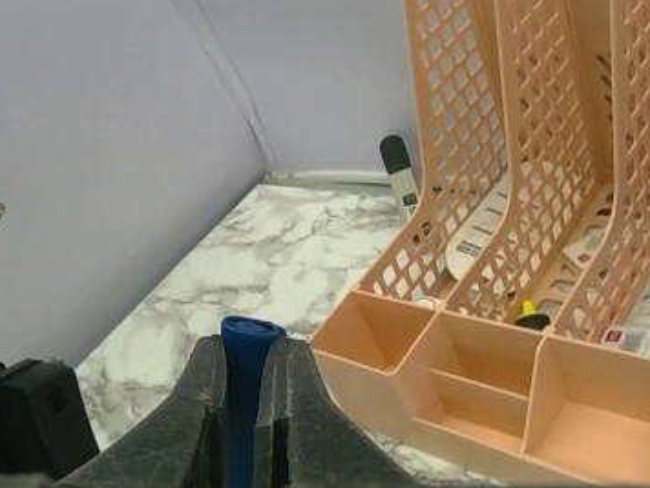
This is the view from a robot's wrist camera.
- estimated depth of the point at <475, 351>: 0.51 m
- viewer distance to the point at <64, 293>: 0.80 m
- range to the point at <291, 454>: 0.09 m
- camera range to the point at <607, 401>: 0.46 m
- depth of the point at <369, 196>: 0.83 m
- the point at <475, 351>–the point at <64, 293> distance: 0.50 m
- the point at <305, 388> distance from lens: 0.11 m
